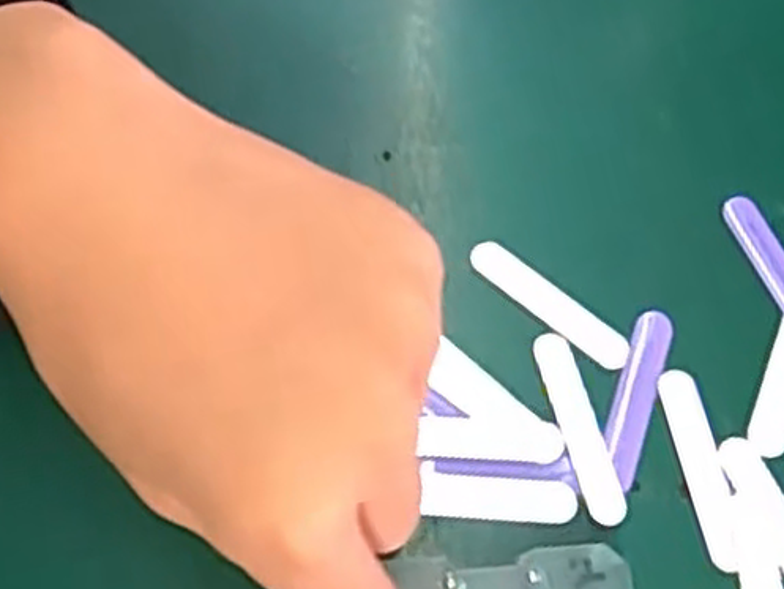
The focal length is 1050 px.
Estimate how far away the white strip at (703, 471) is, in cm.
27.6
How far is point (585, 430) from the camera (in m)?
0.280
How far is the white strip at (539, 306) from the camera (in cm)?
29.6
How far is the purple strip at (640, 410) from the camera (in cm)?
28.4
